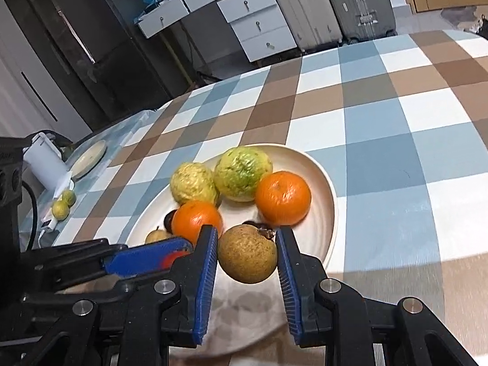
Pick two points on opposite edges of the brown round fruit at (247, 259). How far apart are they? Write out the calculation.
True size ≈ 2.8 cm
Edges: (243, 222), (251, 284)
Size in the image = sqrt((251 - 243)^2 + (284 - 222)^2) = 63 px
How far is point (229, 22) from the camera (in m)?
1.61
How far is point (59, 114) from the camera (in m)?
2.76
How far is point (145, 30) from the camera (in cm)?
172.8
